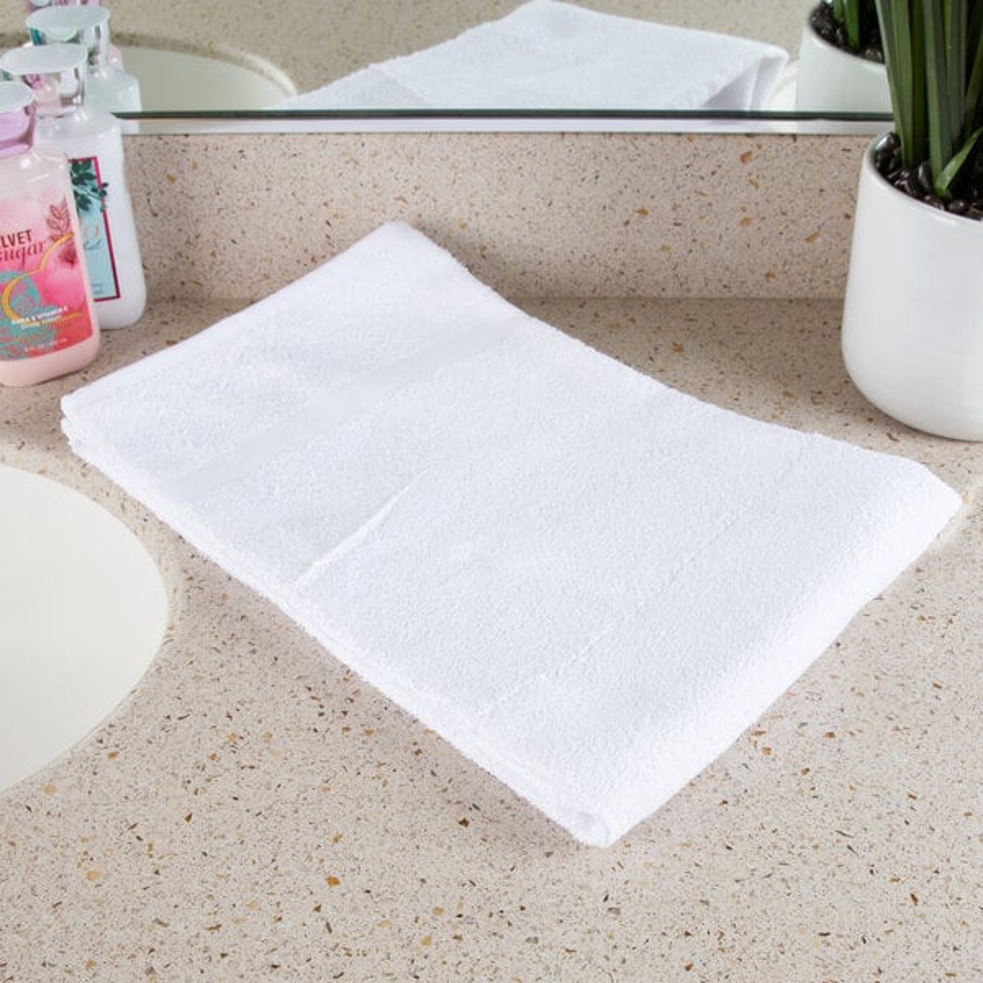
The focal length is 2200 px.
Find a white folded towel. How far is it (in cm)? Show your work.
Pixel: (508, 520)
Opposite edges: (108, 375), (829, 638)
Span in the image = √((829 − 108)² + (638 − 375)²) = 767 px
Real span ≈ 42.0 cm
Depth = focal length × real span ÷ span in the image = 2200 × 42.0 ÷ 767 = 120.5 cm
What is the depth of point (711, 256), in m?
1.424
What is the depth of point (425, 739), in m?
1.124
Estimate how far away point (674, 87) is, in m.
1.383
